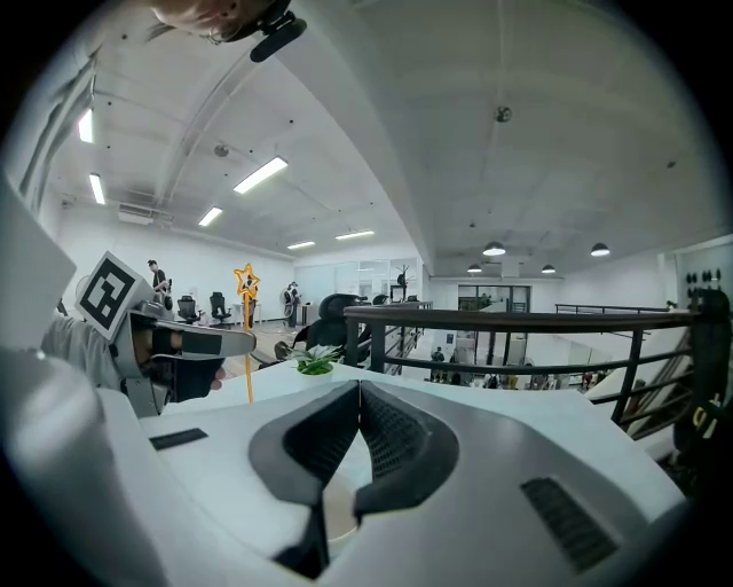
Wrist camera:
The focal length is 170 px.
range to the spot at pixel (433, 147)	2.1 m.
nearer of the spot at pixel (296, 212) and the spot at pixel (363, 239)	The spot at pixel (296, 212).
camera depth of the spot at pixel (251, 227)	4.9 m.
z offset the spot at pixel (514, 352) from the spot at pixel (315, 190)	1.9 m.
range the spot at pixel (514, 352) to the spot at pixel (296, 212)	9.4 m.
